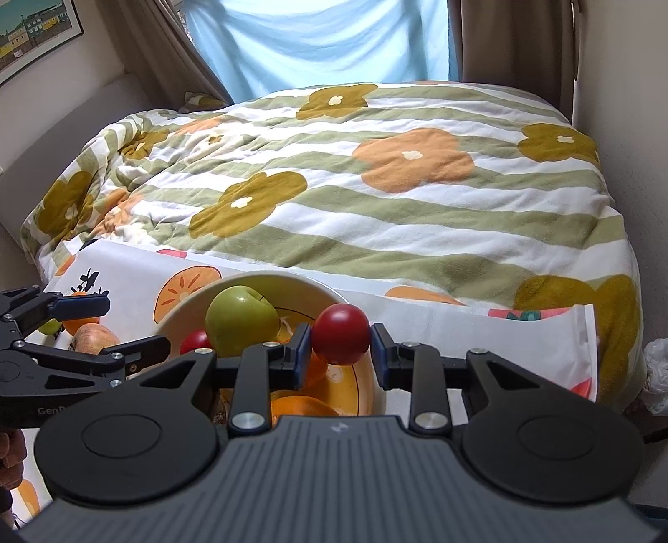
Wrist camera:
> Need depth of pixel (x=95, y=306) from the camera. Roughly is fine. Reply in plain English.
Looking through the camera, pixel (x=95, y=306) is about 18 centimeters away.
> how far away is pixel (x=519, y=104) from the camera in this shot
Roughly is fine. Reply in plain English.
Measured from the camera, pixel (x=519, y=104) is 78 centimeters away.
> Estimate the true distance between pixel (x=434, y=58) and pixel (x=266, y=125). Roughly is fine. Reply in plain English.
The segment joining pixel (x=434, y=58) and pixel (x=266, y=125) has a length of 81 centimeters.
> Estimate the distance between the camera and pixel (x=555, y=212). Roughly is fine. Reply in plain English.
The distance between the camera and pixel (x=555, y=212) comes out to 47 centimeters.
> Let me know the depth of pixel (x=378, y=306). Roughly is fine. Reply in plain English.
Seen from the camera, pixel (x=378, y=306) lies at a depth of 24 centimeters.
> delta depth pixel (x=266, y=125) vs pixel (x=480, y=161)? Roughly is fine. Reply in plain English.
Measured from the camera, pixel (x=266, y=125) sits behind pixel (x=480, y=161) by 38 centimeters.
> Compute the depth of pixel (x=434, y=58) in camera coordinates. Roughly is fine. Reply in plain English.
In camera coordinates, pixel (x=434, y=58) has a depth of 113 centimeters.
